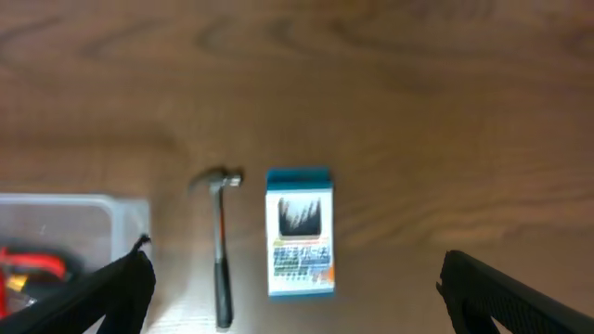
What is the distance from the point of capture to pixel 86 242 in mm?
351

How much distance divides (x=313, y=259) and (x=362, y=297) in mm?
87

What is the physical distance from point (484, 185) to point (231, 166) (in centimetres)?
32.2

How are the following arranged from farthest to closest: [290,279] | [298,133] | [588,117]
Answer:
[588,117] → [298,133] → [290,279]

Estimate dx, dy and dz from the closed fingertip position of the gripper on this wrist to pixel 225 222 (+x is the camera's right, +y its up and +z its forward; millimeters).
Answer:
(-82, -33, 267)

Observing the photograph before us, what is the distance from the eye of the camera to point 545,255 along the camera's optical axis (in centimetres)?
38.4

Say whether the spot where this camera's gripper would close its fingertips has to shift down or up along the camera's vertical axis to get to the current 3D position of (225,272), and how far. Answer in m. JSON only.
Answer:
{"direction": "down", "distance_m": 0.090}

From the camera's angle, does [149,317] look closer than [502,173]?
Yes

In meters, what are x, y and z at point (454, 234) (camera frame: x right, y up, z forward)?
(0.202, -0.087, 0.378)

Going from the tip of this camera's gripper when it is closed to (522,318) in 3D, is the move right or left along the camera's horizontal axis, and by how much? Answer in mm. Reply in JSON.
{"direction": "right", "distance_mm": 49}

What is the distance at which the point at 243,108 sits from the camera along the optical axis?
36.8cm

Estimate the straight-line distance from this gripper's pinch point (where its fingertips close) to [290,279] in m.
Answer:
0.265

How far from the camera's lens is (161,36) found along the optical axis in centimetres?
36.5

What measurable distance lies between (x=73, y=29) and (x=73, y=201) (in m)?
0.207

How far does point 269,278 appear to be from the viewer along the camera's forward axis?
342 mm

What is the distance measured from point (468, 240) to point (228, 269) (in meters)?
0.301

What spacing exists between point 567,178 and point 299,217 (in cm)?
35.7

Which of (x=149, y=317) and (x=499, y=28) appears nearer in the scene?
(x=149, y=317)

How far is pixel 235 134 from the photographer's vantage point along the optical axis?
0.366 metres

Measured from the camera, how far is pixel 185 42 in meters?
0.366

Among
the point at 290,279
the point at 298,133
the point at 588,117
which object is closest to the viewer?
the point at 290,279

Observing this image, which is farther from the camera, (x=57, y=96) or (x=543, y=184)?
(x=543, y=184)

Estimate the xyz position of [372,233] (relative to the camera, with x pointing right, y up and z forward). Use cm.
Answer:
(9.7, -8.4, 37.2)

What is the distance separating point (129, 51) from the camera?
362mm

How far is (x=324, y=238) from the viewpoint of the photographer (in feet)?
1.132

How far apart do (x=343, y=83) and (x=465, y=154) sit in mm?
180

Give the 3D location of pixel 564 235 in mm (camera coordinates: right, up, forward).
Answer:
(351, -90, 387)
